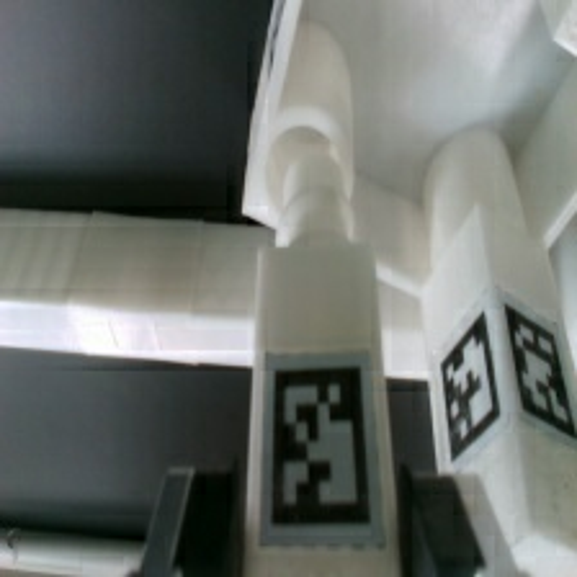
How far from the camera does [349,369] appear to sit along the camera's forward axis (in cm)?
7.7

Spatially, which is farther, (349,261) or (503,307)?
(503,307)

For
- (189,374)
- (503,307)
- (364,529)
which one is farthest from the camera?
(189,374)

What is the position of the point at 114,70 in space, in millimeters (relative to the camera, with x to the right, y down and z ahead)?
(-67, -45, 154)

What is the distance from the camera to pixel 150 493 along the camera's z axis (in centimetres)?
33.5

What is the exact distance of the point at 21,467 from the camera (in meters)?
0.326

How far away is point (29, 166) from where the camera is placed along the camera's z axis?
178mm

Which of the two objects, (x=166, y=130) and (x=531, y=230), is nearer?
(x=531, y=230)

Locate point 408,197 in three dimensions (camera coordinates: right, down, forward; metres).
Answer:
(0.047, -0.020, 0.165)

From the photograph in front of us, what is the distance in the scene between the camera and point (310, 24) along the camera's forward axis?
137 millimetres

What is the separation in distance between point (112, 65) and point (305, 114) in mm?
80

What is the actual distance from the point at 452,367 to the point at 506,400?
0.022 m

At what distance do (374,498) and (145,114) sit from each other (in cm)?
13.1

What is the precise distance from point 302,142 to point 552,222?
0.280ft

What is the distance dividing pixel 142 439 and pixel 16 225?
13.2cm

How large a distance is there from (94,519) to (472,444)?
35.3 centimetres

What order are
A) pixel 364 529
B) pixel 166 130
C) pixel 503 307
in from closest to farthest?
pixel 364 529
pixel 503 307
pixel 166 130

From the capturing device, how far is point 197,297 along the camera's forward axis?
0.172m

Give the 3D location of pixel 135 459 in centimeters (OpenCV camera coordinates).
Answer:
(-11.9, 7.5, 30.7)

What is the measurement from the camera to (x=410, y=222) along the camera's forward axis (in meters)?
0.161

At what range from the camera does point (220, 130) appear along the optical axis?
164 millimetres

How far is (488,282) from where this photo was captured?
4.87 inches

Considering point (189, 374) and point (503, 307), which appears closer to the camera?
point (503, 307)
